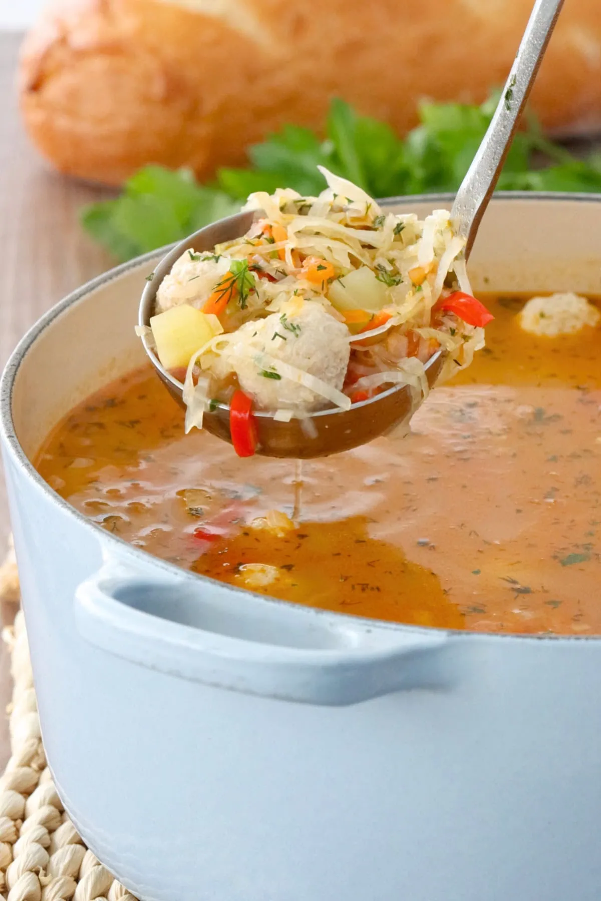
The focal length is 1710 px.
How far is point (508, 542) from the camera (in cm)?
55.3
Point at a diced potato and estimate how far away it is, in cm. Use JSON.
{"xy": [182, 333], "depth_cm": 52.2}
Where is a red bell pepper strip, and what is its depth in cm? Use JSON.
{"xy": [242, 424], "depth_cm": 51.3}
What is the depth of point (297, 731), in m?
0.437
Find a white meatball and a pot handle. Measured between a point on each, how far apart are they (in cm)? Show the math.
White meatball: at (294, 350), depth: about 50.0 cm
Pot handle: at (253, 639), depth: about 42.7 cm
Difference in the image plane: about 7.7 cm
Depth difference = 50.0 - 42.7 = 7.3 cm
Distance = sqrt(difference in the image plane^2 + depth difference^2) = sqrt(7.7^2 + 7.3^2) = 10.6 cm
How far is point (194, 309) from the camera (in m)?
0.527
